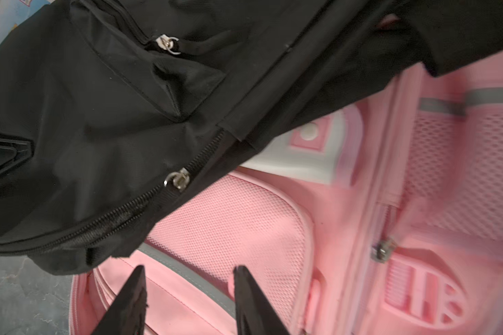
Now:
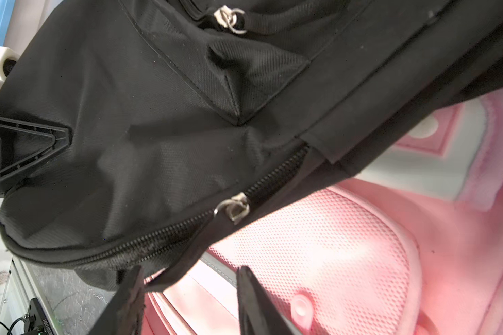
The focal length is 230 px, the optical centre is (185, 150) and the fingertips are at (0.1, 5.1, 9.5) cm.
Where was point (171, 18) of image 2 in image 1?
[123, 42]
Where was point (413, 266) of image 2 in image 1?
[307, 233]
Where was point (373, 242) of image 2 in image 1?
[282, 220]
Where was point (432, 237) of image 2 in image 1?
[320, 212]
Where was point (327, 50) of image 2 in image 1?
[237, 66]
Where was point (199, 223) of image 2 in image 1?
[154, 193]
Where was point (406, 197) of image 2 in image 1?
[302, 184]
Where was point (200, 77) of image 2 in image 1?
[149, 89]
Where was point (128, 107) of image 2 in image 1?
[84, 118]
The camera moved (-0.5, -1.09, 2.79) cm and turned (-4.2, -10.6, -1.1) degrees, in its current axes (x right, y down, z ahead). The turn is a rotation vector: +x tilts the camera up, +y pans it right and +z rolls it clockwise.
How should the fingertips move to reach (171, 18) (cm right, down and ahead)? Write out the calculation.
Same point in image 1: (123, 42)
Lens distortion: small
With the camera's turn undone = (123, 42) rotated by (4.2, 10.6, 1.1) degrees = (168, 24)
Parallax in y = 24 - 18 = 6 px, too small to triangulate
Depth ≈ 16.4 cm
Right of the camera ≈ -1.0 cm
Down from the camera ≈ -8.8 cm
From the fingertips = (right, down, depth) - fingertips = (-1.0, -8.8, 16.4) - (0.1, 5.1, 9.5) = (-1.1, -13.9, 6.9) cm
Would the fingertips close on that exact spot? no
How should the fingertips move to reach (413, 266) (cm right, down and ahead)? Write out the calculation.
Same point in image 1: (307, 233)
Lens distortion: small
With the camera's turn undone = (307, 233) rotated by (4.2, 10.6, 1.1) degrees = (362, 226)
Parallax in x = 362 - 413 = -51 px
Pixels from centre = 362 - 185 = 177 px
Depth = (focal length × move right - pixels from centre × move ahead) / parallax = (230 × (-0.5) - 177 × 2.79) / (-51) = (-115 - 493.83) / (-51) = -608.83 / (-51) = 11.9 cm
Right of the camera ≈ 11.8 cm
Down from the camera ≈ 5.7 cm
From the fingertips = (right, down, depth) - fingertips = (11.8, 5.7, 11.9) - (0.1, 5.1, 9.5) = (11.7, 0.6, 2.4) cm
Would the fingertips close on that exact spot? no
